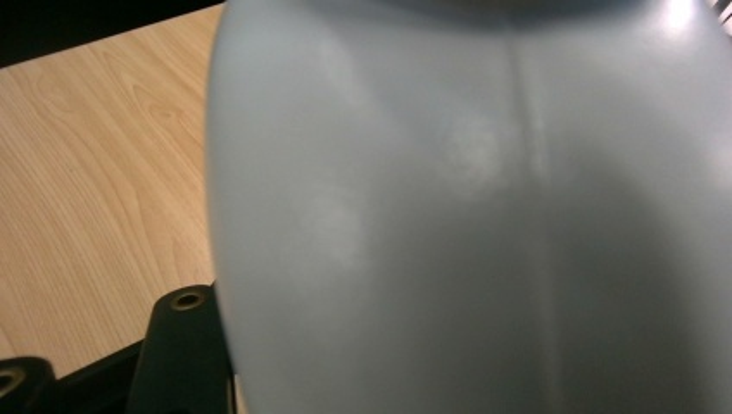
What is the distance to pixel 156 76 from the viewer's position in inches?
15.34

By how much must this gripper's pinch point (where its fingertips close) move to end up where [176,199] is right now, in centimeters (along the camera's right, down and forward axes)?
(-15.8, -1.2, 18.4)

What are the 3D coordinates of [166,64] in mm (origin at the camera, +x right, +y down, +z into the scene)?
(-215, -154, 403)

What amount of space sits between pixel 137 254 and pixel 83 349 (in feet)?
0.218

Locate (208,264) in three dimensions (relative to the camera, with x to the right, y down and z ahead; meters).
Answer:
(-0.111, 0.041, 0.264)

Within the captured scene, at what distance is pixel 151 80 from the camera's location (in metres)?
0.387

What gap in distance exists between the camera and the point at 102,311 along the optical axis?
0.239m

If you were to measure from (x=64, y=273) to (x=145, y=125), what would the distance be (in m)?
0.152

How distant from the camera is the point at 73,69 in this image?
0.388m

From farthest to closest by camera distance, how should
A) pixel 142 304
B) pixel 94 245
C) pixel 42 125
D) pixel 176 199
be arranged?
1. pixel 42 125
2. pixel 176 199
3. pixel 94 245
4. pixel 142 304

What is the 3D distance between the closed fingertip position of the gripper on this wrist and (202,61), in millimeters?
392

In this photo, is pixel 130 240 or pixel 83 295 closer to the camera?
pixel 83 295

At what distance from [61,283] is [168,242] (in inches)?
2.71

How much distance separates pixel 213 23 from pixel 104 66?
5.38 inches

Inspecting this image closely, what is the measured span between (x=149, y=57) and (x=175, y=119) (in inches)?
4.58

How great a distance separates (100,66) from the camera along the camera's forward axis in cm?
39.4

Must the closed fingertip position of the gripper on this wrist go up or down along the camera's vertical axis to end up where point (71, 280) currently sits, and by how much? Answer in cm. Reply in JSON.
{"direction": "down", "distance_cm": 4.3}

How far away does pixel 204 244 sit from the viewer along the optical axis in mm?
274

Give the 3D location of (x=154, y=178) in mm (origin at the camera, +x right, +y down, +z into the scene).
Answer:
(-173, -23, 307)

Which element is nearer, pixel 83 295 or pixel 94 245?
pixel 83 295

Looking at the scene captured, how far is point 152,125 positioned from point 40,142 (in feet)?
0.295

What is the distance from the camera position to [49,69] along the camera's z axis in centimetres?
38.5

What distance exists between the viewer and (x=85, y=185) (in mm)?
298

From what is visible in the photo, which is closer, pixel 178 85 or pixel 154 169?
pixel 154 169

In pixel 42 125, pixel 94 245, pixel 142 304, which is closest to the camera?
pixel 142 304

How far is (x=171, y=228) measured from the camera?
28.0 centimetres
